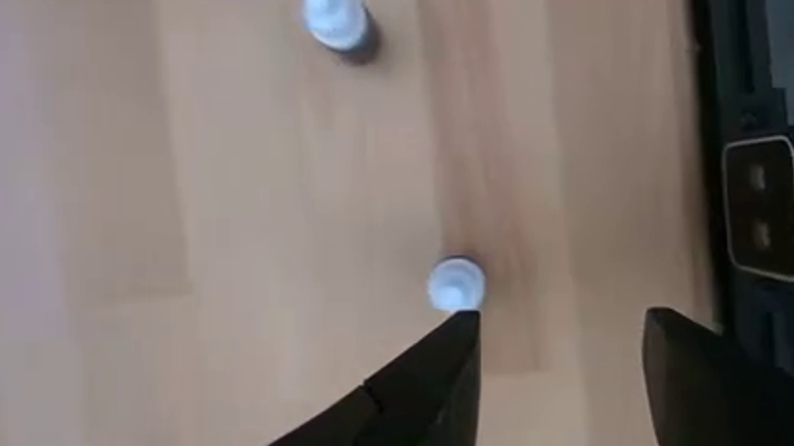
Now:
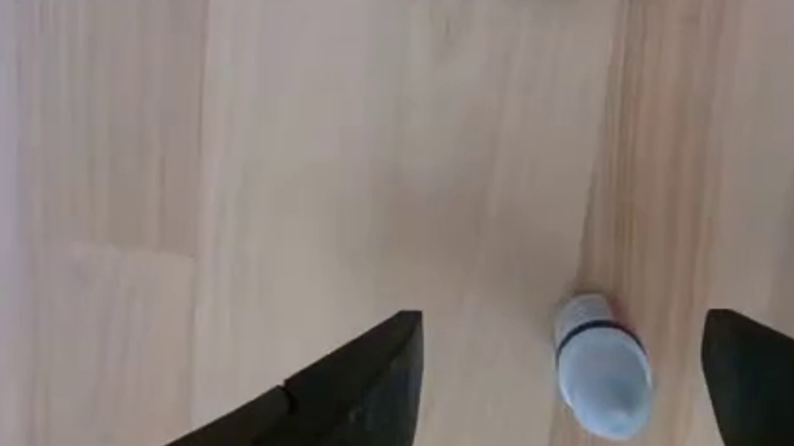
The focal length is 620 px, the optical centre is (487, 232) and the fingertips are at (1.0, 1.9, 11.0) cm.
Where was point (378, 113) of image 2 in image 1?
[291, 169]
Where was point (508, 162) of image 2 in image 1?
[381, 184]
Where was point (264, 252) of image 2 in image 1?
[235, 275]
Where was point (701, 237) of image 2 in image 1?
[515, 206]
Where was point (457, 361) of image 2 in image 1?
[378, 319]
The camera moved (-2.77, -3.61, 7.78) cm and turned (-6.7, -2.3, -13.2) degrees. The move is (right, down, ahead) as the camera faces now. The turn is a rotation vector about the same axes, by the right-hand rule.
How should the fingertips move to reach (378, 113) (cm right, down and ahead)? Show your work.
Match in image 1: (291, 169)
Lens distortion: small
Corrected for the turn = (291, 169) rotated by (6.7, 2.3, 13.2) degrees = (342, 55)
Disparity in y = 55 - 113 = -58 px
Pixels from centre = 55 - 232 = -177 px
Depth = (focal length * move down - pixels from centre * move ahead) / disparity = (620 * (-3.61) - (-177) * 7.78) / (-58) = (-2238.2 - (-1377.06)) / (-58) = -861.14 / (-58) = 14.8 cm
Right of the camera = (x - centre x) * depth / focal length = (378 - 487) * 14.8 / 620 = -2.6 cm
Down from the camera = (y - centre y) * depth / focal length = (113 - 232) * 14.8 / 620 = -2.8 cm
From the fingertips = (right, down, depth) - fingertips = (-2.6, -2.8, 14.8) - (1.0, 1.9, 11.0) = (-3.6, -4.7, 3.8) cm
Would closing now pinch that exact spot? no
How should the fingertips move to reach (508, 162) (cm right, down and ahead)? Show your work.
Match in image 1: (381, 184)
Lens distortion: small
Corrected for the turn = (381, 184) rotated by (6.7, 2.3, 13.2) degrees = (427, 91)
Disparity in x = 427 - 508 = -81 px
Pixels from centre = 427 - 487 = -60 px
Depth = (focal length * move right - pixels from centre * move ahead) / disparity = (620 * (-2.77) - (-60) * 7.78) / (-81) = (-1717.4 - (-466.8)) / (-81) = -1250.6 / (-81) = 15.4 cm
Right of the camera = (x - centre x) * depth / focal length = (508 - 487) * 15.4 / 620 = 0.5 cm
Down from the camera = (y - centre y) * depth / focal length = (162 - 232) * 15.4 / 620 = -1.7 cm
From the fingertips = (right, down, depth) - fingertips = (0.5, -1.7, 15.4) - (1.0, 1.9, 11.0) = (-0.5, -3.6, 4.4) cm
Would closing now pinch that exact spot? no
